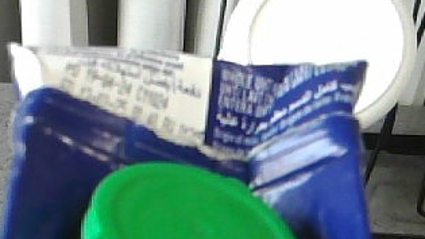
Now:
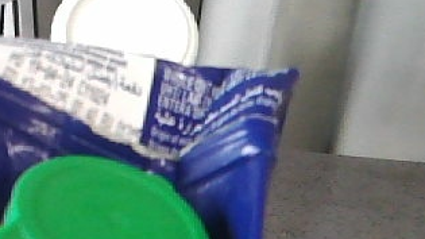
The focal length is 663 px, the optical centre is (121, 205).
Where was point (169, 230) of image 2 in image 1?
moved
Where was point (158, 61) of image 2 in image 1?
moved
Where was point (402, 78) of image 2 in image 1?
out of view
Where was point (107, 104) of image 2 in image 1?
moved
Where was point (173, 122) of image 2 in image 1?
moved
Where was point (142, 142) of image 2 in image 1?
moved
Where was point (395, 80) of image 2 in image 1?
out of view
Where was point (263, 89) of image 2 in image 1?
moved
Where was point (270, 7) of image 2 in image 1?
out of view
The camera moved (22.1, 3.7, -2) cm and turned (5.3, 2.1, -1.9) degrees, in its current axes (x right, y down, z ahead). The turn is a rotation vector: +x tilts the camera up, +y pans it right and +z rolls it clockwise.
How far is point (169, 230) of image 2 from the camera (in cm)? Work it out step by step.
Match in image 1: it moved, so can't triangulate
Depth ≈ 9.7 cm
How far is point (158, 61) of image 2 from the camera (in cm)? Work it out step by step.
Match in image 1: it moved, so can't triangulate
Depth ≈ 12.9 cm
